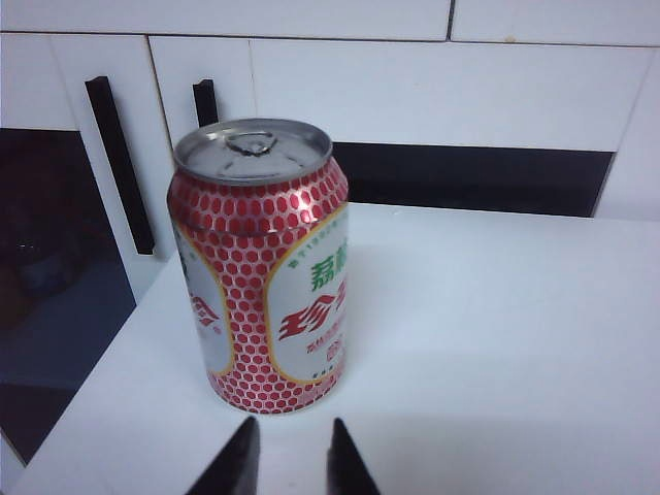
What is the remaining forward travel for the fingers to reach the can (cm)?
6.6
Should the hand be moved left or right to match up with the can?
left
